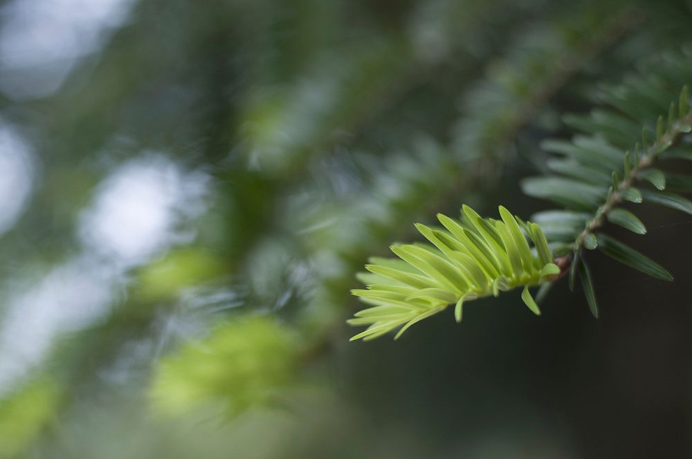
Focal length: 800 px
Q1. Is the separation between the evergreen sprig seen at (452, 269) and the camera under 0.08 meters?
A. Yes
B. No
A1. B

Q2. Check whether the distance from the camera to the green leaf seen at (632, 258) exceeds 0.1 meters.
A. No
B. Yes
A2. B

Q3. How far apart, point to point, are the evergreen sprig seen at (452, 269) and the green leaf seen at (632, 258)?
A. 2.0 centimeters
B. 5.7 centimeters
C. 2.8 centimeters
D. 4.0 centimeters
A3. D

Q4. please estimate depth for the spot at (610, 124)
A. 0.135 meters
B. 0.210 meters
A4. B

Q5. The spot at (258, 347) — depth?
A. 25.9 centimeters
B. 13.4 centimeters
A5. A

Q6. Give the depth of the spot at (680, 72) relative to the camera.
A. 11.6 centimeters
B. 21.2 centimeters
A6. B

